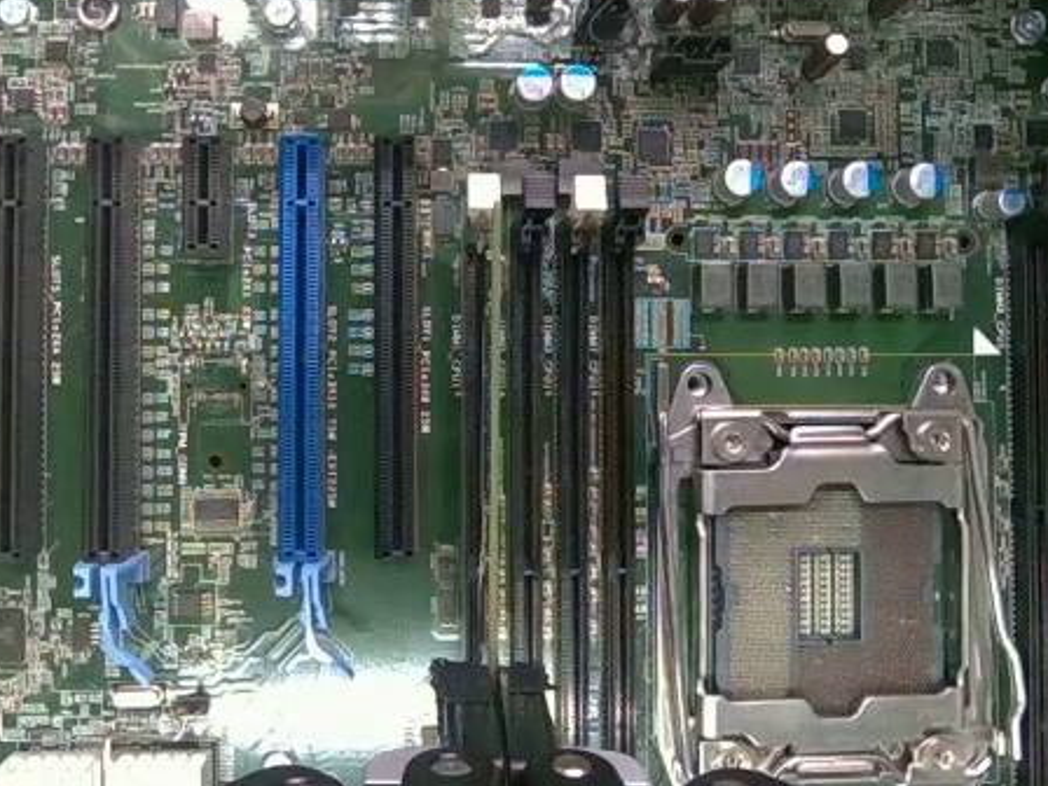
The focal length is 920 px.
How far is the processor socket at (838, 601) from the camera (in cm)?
20.4
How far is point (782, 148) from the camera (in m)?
0.211
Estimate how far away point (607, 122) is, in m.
0.209
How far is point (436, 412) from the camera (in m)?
0.206
